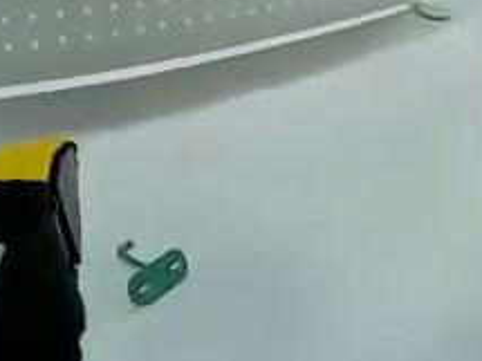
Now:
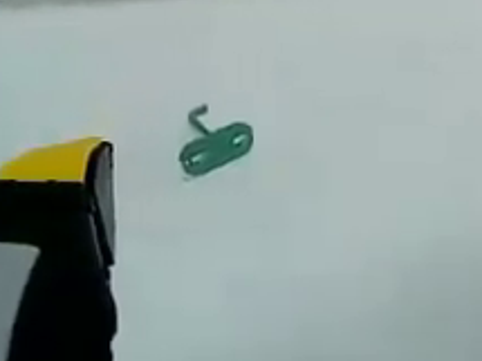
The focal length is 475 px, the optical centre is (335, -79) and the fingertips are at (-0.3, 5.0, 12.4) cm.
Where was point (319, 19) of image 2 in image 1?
[212, 144]
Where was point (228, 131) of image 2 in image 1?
[164, 259]
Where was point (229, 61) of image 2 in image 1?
[144, 194]
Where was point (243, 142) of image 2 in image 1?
[178, 269]
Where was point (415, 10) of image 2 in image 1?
[298, 123]
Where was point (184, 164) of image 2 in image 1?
[133, 297]
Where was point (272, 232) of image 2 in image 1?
[234, 344]
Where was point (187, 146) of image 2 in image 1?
[132, 278]
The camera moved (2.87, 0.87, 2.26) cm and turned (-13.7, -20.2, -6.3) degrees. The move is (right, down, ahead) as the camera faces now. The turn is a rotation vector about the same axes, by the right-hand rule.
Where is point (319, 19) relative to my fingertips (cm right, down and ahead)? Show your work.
In image 1: (212, 144)
Lens distortion: too large to triangulate
Estimated depth ≈ 36.0 cm
Right of the camera = (x - centre x) · depth / focal length = (319 - 335) · 36.0 / 475 = -1.2 cm
Down from the camera = (y - centre y) · depth / focal length = (19 - (-79)) · 36.0 / 475 = 7.4 cm
From the fingertips = (right, down, depth) - fingertips = (-1.2, 7.4, 36.0) - (-0.3, 5.0, 12.4) = (-0.9, 2.4, 23.6) cm
Would the fingertips close on that exact spot? no
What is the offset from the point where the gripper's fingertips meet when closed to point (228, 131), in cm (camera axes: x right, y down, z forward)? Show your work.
In image 1: (164, 259)
Lens distortion: too large to triangulate
Estimated depth ≈ 23.2 cm
Right of the camera ≈ -5.7 cm
Down from the camera ≈ 11.2 cm
From the fingertips = (right, down, depth) - fingertips = (-5.7, 11.2, 23.2) - (-0.3, 5.0, 12.4) = (-5.4, 6.2, 10.8) cm
Would the fingertips close on that exact spot? no
